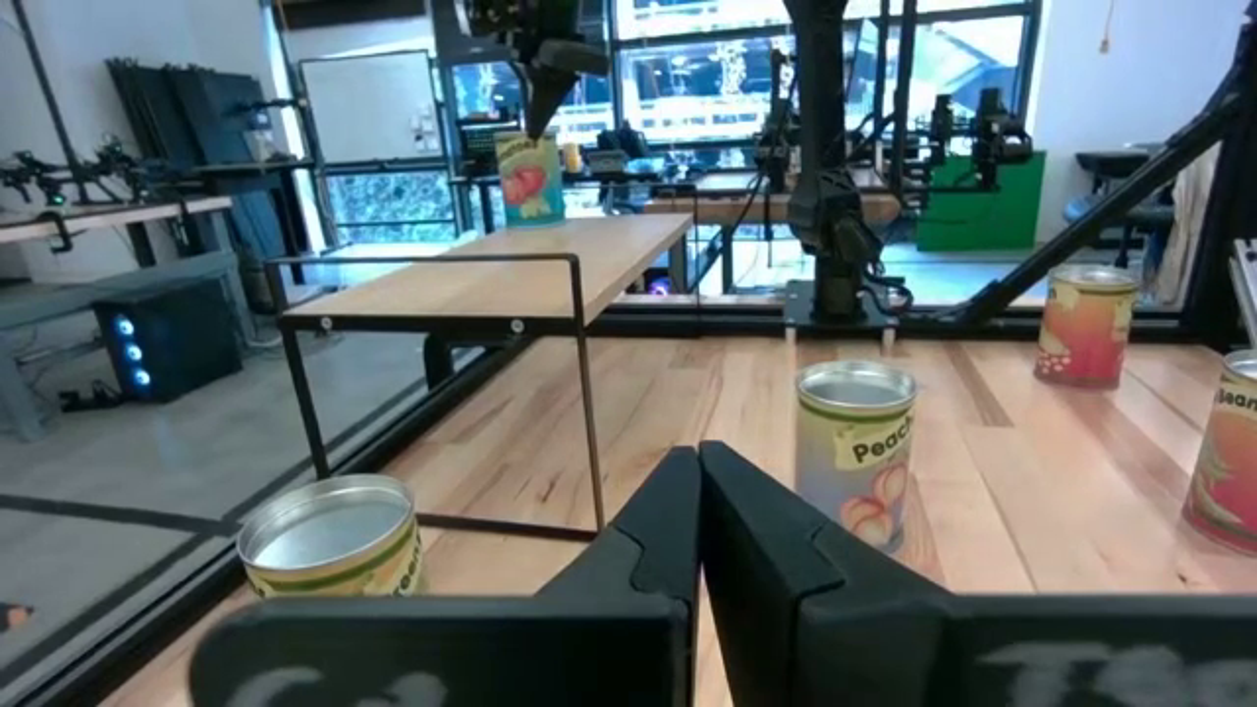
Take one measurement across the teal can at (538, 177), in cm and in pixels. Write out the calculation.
Real size ≈ 6.3 cm
Edges: (501, 183), (561, 175)
Size in pixels = √((561 − 501)² + (183 − 175)²) = 61 px
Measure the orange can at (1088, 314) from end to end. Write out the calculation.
Real size ≈ 10.7 cm
Edges: (1076, 385), (1097, 265)
Size in pixels = √((1097 − 1076)² + (385 − 265)²) = 122 px
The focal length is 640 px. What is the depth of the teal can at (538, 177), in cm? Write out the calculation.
Distance = focal length × real size ÷ size in pixels = 640 × 6.3 ÷ 61 = 66.1 cm
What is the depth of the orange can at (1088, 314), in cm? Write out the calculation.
Distance = focal length × real size ÷ size in pixels = 640 × 10.7 ÷ 122 = 56.1 cm
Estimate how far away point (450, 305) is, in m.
0.393
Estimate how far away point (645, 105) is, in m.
4.082
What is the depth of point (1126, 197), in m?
0.624
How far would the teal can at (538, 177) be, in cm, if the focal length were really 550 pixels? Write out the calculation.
Distance = focal length × real size ÷ size in pixels = 550 × 6.3 ÷ 61 = 56.8 cm
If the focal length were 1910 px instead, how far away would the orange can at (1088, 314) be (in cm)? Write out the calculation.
Distance = focal length × real size ÷ size in pixels = 1910 × 10.7 ÷ 122 = 167.5 cm
